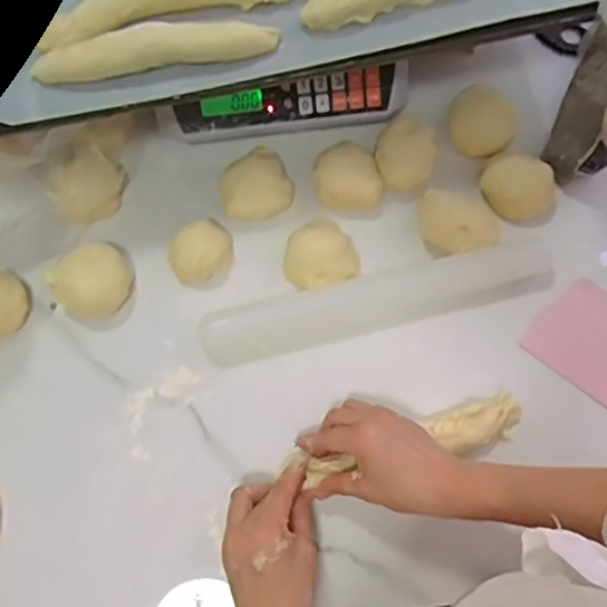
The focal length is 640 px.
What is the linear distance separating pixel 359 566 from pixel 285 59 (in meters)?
0.425

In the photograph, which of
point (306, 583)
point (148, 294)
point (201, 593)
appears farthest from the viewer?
point (148, 294)

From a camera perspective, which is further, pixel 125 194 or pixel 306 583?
pixel 125 194

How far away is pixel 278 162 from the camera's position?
0.601 meters

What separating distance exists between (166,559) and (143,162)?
36.2 centimetres

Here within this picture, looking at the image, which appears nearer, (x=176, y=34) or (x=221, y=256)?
(x=176, y=34)

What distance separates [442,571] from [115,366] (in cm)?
33.0

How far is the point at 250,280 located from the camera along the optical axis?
59.5cm

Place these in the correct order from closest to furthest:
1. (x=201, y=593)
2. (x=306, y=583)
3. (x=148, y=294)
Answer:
(x=306, y=583) < (x=201, y=593) < (x=148, y=294)

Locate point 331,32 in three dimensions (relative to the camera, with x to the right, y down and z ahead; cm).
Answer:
(2.4, -22.6, 53.7)

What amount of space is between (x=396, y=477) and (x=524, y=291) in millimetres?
227

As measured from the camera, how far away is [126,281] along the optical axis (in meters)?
0.575

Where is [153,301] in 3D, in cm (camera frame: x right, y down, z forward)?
(-13.7, -0.2, 58.7)

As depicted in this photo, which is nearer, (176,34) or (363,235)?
(176,34)

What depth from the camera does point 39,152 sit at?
0.515 m

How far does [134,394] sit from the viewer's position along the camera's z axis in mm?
564

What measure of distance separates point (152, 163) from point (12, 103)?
0.453 ft

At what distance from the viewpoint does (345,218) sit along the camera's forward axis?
1.975 feet

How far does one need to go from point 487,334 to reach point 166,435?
29.9 centimetres

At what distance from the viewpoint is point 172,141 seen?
2.026 feet

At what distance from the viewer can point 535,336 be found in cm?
58.2

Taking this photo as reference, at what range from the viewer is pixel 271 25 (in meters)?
0.539

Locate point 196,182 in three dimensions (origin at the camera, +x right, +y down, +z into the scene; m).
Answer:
(-0.102, -0.116, 0.618)
